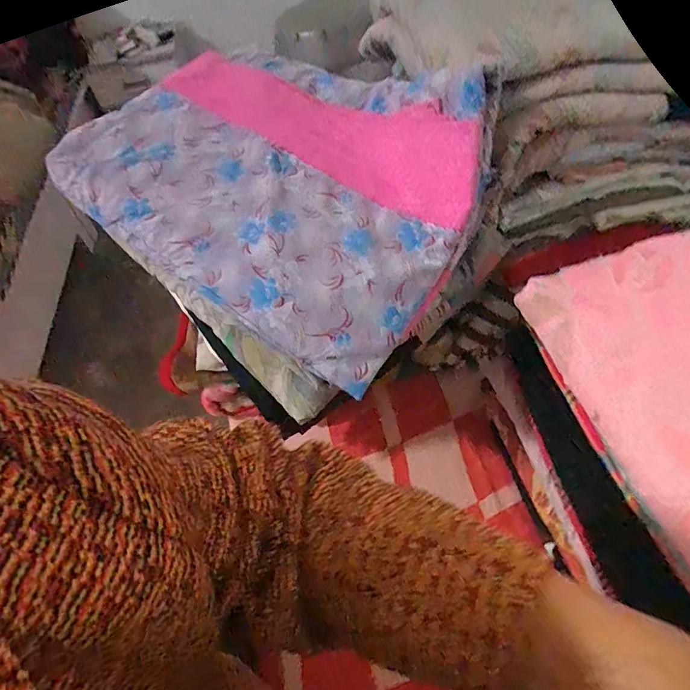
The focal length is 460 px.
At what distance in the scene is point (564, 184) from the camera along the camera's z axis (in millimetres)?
647

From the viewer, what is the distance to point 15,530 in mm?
141

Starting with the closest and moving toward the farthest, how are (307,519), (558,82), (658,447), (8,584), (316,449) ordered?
(8,584) < (307,519) < (316,449) < (658,447) < (558,82)

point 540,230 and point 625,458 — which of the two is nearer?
point 625,458

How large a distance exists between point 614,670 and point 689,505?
294 millimetres

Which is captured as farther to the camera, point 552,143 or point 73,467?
point 552,143

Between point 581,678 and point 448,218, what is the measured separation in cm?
46.2

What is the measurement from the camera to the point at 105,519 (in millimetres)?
163

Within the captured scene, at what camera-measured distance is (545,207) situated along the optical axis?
2.195 ft

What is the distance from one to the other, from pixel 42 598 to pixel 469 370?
76.6cm

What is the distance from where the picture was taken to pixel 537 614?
19.5 centimetres

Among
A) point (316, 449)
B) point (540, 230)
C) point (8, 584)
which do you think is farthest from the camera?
point (540, 230)

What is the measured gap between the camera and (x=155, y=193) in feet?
1.93

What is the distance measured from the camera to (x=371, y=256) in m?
0.53

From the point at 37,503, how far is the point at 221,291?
39.8 cm

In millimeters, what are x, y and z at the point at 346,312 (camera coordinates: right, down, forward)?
(2, -37, 517)

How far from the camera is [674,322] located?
0.48m

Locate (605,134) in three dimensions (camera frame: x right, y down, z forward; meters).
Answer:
(0.340, -0.274, 0.601)

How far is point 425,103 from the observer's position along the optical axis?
0.56 m

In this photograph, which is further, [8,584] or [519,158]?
[519,158]

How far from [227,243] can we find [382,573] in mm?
411

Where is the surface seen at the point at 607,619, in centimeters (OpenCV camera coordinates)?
(10.4, 10.9, 18.3)

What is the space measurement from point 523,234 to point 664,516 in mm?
432
